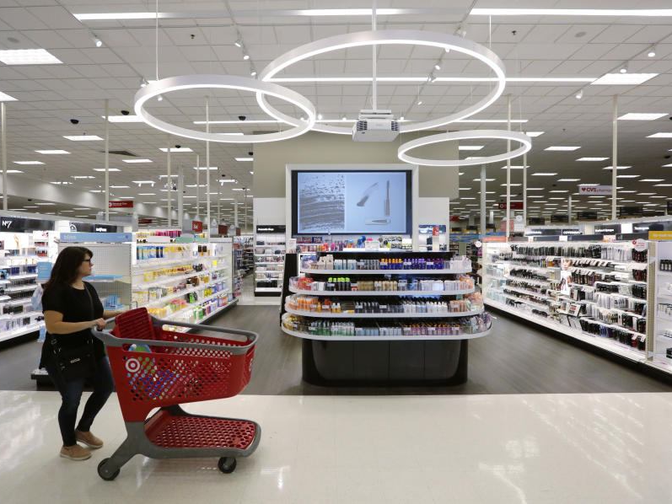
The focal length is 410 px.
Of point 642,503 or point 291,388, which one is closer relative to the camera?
point 642,503

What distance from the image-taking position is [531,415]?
4.05 m

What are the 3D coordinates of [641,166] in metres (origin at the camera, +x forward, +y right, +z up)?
(16.28, 11.51, 3.24)

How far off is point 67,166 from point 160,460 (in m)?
15.7

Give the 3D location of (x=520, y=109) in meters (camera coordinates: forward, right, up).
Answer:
(9.49, 4.12, 3.21)

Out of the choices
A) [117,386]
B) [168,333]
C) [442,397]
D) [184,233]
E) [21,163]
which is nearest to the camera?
[117,386]

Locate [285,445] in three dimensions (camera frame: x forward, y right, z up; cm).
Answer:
(332, -42, -158)

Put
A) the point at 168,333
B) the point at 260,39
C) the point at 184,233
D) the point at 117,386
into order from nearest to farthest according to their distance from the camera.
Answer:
1. the point at 117,386
2. the point at 168,333
3. the point at 260,39
4. the point at 184,233

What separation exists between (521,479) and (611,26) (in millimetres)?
6374

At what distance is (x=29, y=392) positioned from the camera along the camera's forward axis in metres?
4.35

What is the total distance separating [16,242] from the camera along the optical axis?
7.26m

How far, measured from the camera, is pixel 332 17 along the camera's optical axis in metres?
5.73

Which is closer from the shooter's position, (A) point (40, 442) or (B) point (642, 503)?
(B) point (642, 503)

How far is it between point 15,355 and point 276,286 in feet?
22.9

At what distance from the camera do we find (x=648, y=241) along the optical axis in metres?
5.70

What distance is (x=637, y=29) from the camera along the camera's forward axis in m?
6.21

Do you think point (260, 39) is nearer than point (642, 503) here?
No

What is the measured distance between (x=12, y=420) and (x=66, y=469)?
130cm

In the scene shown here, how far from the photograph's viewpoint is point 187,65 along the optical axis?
7.13 meters

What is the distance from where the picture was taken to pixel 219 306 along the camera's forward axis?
9.91m

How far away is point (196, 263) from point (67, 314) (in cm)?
606

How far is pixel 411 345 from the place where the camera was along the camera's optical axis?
4798mm

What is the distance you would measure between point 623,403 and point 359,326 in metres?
2.82
